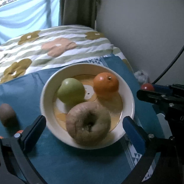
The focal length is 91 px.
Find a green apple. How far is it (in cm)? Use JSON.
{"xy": [71, 92], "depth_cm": 16.2}
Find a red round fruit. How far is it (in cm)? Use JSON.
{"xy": [147, 87], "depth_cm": 12.4}
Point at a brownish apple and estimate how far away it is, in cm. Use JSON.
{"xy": [88, 122], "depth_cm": 12.1}
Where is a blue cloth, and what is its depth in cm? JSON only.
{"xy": [70, 162], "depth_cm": 13.1}
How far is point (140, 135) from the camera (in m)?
0.064
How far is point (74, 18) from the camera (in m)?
0.984
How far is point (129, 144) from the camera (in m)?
0.156
